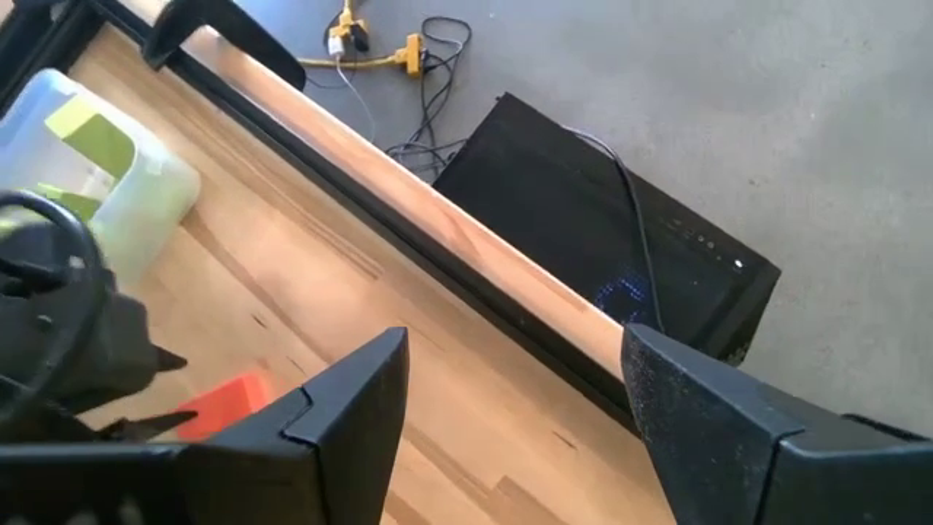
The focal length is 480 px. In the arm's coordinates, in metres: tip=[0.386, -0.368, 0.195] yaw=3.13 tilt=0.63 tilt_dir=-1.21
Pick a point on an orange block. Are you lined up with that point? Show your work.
Orange block: at (238, 398)
Going straight down, the gripper lands at: (569, 359)
Offset right in the picture ≈ -0.234 m
Offset up in the picture ≈ -0.028 m
Picture right, in the arm's axes = (cos(yaw), sin(yaw)) = (cos(3.13), sin(3.13)) = (-1.000, 0.012)
Picture up, in the arm's axes = (-sin(yaw), cos(yaw)) = (-0.012, -1.000)
Move = offset right × picture right + offset up × picture up = -0.234 × (-1.000, 0.012) + (-0.028) × (-0.012, -1.000) = (0.234, 0.025) m
Goal = tip + move = (0.386, -0.368) + (0.234, 0.025) = (0.620, -0.343) m
Length of the move = √(0.234² + 0.025²) = 0.235 m
Lined up (within 0.02 m)? 0.235 ≥ 0.02, so no
